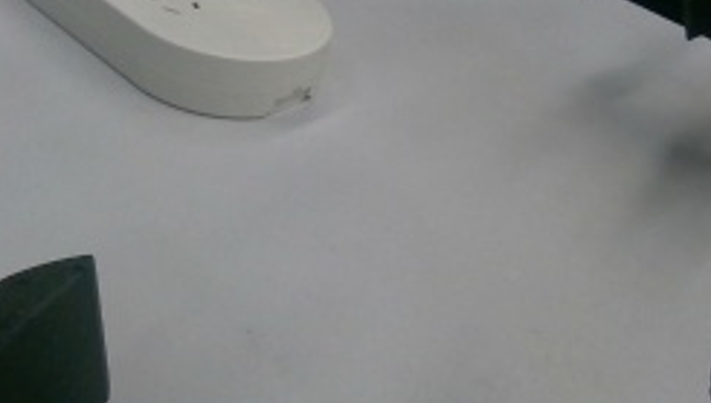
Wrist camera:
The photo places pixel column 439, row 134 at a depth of 316 mm.
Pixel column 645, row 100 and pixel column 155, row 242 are 332 mm apart.
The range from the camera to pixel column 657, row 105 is 412 mm.
